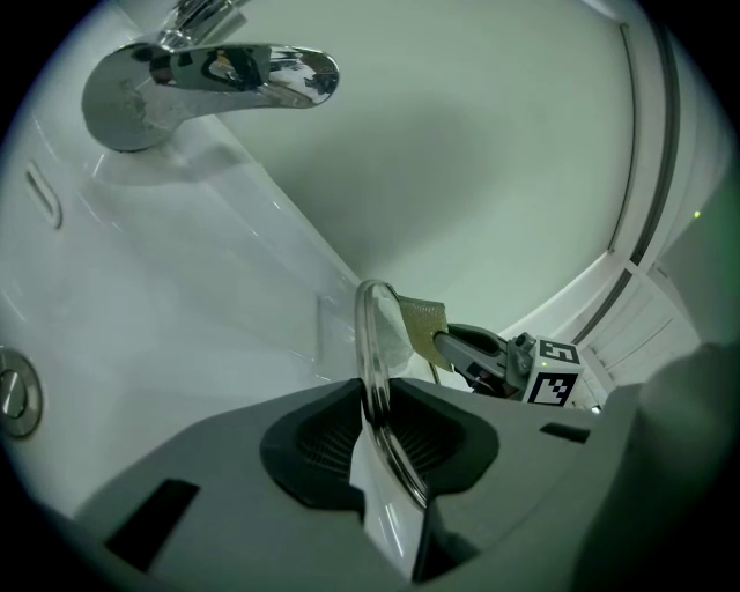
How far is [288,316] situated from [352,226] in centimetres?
21.7

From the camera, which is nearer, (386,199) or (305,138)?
(305,138)

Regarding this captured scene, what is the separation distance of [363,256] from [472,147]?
1.042 feet

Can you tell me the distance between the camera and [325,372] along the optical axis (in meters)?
0.189

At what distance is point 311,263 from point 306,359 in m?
0.103

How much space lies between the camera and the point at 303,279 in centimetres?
18.3

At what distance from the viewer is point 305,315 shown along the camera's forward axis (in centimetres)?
18.2

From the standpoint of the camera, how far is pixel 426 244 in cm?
37.9

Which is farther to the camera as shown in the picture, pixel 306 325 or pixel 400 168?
pixel 400 168

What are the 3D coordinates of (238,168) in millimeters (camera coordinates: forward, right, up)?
(104, -109, 105)

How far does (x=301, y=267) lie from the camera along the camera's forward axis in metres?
0.176

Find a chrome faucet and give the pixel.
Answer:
(214, 71)

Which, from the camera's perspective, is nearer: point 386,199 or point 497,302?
point 386,199

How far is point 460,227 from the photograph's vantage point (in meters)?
0.370

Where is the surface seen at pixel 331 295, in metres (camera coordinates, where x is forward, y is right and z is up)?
(0.211, -0.049, 0.000)

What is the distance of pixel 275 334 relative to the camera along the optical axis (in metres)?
0.148

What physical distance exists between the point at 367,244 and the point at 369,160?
15.6 centimetres

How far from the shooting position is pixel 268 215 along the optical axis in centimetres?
13.6
